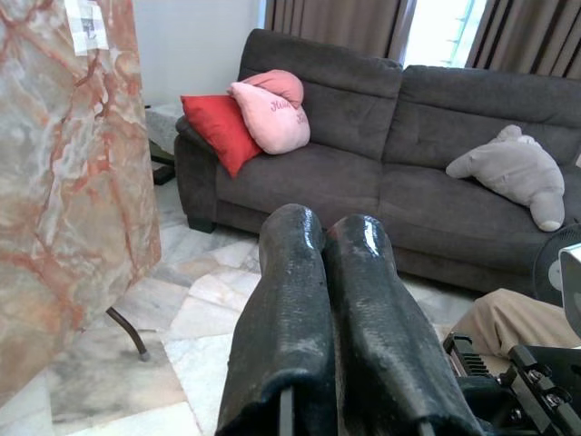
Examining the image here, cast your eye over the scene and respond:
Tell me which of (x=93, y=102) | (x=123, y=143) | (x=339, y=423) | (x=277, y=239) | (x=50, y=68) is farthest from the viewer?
(x=123, y=143)

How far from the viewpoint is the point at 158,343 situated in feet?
3.89

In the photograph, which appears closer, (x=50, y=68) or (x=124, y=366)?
(x=50, y=68)

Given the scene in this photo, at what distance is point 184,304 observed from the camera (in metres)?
1.35

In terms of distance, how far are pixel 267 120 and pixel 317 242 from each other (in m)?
1.52

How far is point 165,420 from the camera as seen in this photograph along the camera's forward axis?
3.197 feet

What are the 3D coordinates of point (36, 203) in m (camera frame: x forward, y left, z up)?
(0.739, 0.519, 0.021)

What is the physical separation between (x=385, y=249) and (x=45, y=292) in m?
0.91

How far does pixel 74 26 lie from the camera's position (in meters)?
0.76

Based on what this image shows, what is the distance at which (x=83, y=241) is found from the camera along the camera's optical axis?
86.7 cm

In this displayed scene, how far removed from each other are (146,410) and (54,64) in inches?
34.45

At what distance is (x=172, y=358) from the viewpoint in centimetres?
114.7

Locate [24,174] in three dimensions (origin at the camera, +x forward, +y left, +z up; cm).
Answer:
(70.4, 51.7, 7.6)

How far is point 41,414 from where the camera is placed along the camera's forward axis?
944 millimetres

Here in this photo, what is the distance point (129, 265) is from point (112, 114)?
0.42 m

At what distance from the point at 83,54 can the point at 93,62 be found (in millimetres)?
30

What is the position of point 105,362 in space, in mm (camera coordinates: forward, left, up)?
(1098, 565, -448)

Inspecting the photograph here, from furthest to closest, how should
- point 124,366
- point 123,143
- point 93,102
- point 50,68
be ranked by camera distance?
point 124,366 → point 123,143 → point 93,102 → point 50,68

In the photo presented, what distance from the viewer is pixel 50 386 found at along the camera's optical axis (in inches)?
39.73

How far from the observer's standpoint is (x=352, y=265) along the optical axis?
73 mm

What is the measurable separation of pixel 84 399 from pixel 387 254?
46.95 inches

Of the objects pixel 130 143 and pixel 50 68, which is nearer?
pixel 50 68

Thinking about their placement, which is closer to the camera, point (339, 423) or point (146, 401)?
point (339, 423)
